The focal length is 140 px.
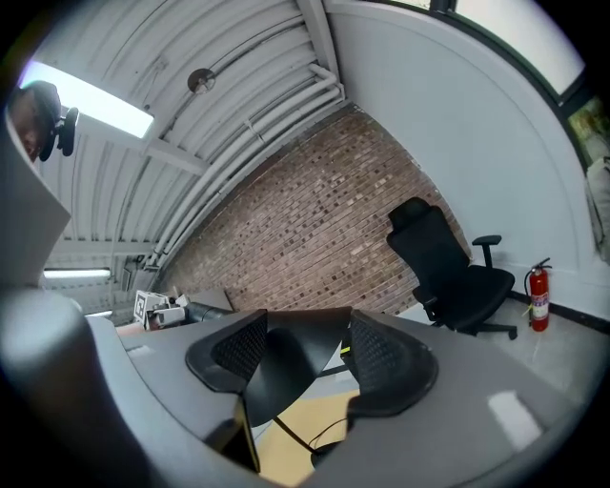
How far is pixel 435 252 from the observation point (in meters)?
0.862

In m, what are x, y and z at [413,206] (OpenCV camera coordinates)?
(0.835, -0.273, 0.966)

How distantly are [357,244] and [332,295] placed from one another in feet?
1.802

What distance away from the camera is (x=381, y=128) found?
122.0 centimetres

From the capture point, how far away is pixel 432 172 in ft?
3.304

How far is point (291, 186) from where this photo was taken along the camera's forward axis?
1.480 metres

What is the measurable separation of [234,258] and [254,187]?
2.995 feet

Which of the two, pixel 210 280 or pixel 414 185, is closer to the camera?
pixel 414 185

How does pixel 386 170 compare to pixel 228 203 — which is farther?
pixel 228 203

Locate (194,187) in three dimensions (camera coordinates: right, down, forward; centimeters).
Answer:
(-127.1, -61.0, 133.4)

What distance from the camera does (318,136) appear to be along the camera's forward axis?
141.3 cm

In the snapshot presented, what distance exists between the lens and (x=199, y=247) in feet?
6.217

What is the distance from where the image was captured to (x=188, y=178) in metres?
1.505

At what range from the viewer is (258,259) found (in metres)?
1.571

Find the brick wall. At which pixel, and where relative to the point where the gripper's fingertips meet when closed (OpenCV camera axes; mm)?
[314,238], offset (76, -75, 1287)

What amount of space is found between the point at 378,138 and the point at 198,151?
2.030 m

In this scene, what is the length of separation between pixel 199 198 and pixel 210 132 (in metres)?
0.812

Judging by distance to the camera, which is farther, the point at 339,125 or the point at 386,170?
the point at 339,125
